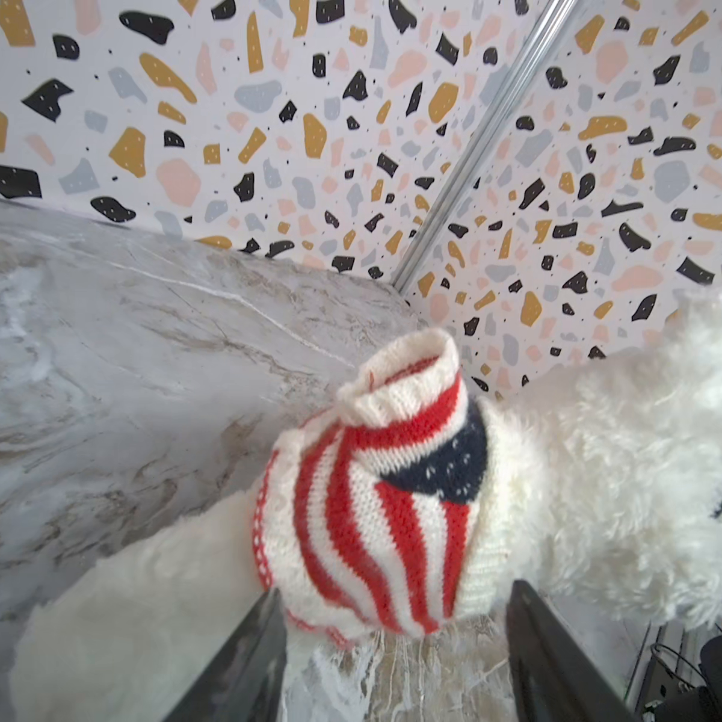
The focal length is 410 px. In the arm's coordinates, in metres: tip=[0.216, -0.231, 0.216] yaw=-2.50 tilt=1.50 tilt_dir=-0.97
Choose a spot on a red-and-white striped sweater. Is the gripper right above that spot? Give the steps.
Red-and-white striped sweater: at (375, 500)
Where the gripper would land: below the image
Error right in the image: about -0.008 m
Error up in the image: about 0.026 m
Image right, in the arm's axes = (cos(yaw), sin(yaw)) = (cos(-2.50), sin(-2.50)) = (-0.801, -0.598)
Image up, in the arm's axes = (-sin(yaw), cos(yaw)) = (0.598, -0.801)
Move = error right * image right + error up * image up = -0.008 * (-0.801, -0.598) + 0.026 * (0.598, -0.801) = (0.022, -0.016) m
Goal = tip + move = (0.216, -0.231) + (0.022, -0.016) = (0.238, -0.247) m
Length of the move = sqrt(0.022^2 + (-0.016)^2) = 0.027 m
Lined up (within 0.02 m)? 0.027 >= 0.02, so no
